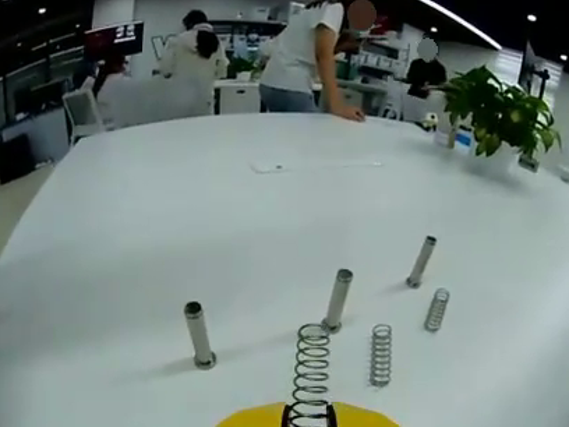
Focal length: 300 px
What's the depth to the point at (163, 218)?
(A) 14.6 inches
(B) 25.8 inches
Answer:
A
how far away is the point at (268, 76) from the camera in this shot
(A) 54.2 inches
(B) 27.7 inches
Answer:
A
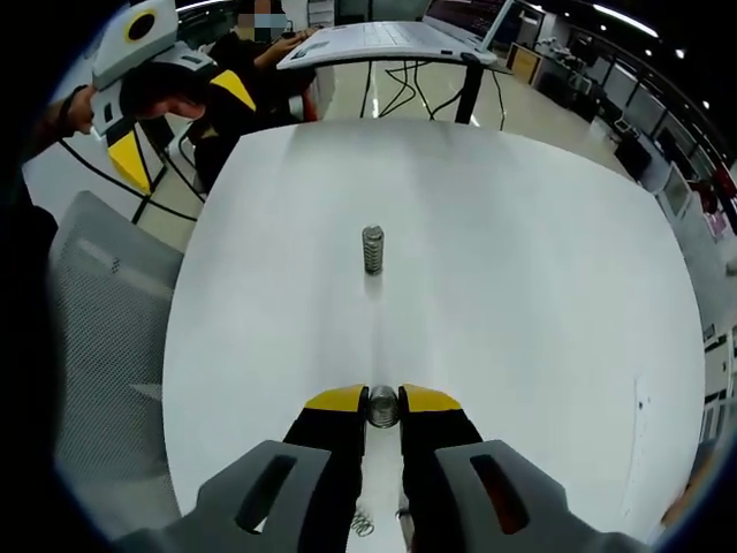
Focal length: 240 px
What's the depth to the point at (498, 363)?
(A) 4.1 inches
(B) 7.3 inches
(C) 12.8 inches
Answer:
B
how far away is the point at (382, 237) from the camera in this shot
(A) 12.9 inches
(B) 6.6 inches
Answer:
B
